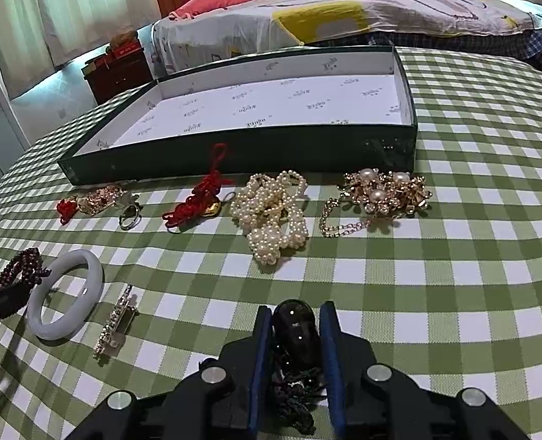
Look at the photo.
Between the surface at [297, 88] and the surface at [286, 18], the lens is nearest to the surface at [297, 88].
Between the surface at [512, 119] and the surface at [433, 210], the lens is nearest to the surface at [433, 210].
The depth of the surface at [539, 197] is 14 cm.
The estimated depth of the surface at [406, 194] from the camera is 16 cm.
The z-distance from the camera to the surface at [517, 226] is 13 cm.
